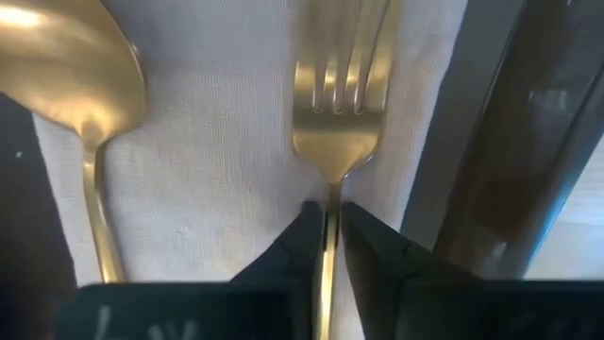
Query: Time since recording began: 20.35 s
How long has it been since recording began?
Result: It has been 20.35 seconds since recording began.
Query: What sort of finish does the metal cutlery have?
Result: Smooth and shiny
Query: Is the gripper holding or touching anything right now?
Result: Its fingers appear to be closed around the handle of the fork.
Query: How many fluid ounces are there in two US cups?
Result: Two US cups hold 16 US fluid ounces.
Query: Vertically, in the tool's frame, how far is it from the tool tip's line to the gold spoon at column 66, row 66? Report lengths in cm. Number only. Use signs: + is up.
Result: +5.3
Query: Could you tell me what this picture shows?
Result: A close-up of a gold fork and a gold spoon on a pale surface, with dark gripper fingers at the bottom edge.
